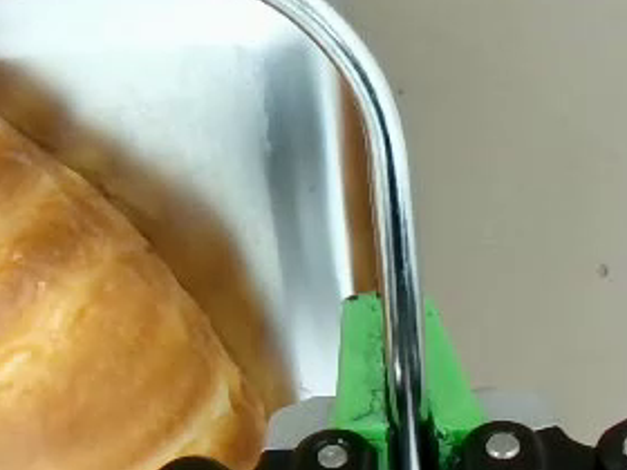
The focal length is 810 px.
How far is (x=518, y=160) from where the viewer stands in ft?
0.555

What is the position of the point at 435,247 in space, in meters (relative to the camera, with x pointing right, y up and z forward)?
(0.027, -0.003, 0.180)

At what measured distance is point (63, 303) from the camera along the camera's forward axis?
0.143 meters

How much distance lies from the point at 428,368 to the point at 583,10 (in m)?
0.079

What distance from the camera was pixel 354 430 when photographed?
113 mm

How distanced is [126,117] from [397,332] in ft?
0.248

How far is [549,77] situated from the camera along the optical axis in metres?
0.160

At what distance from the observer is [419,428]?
12.7 cm

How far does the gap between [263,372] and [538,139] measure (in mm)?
84

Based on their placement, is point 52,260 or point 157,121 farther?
point 157,121

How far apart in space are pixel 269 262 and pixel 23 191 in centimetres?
5.8

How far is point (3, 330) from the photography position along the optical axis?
142 millimetres

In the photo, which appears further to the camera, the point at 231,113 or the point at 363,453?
the point at 231,113

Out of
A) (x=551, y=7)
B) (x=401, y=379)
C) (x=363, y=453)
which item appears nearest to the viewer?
(x=363, y=453)

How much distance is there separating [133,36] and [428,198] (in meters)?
0.071

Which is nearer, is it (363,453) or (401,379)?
(363,453)

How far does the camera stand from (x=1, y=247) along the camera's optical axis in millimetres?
142

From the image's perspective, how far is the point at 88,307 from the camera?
145mm

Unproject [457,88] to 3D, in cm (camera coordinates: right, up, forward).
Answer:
(2.9, 3.0, 16.3)

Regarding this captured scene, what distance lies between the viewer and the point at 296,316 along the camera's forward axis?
0.612 ft

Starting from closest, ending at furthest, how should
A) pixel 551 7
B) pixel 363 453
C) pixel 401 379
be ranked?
pixel 363 453
pixel 401 379
pixel 551 7

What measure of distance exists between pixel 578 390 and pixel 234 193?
0.323ft

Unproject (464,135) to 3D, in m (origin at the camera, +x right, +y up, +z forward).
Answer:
(0.031, 0.021, 0.168)
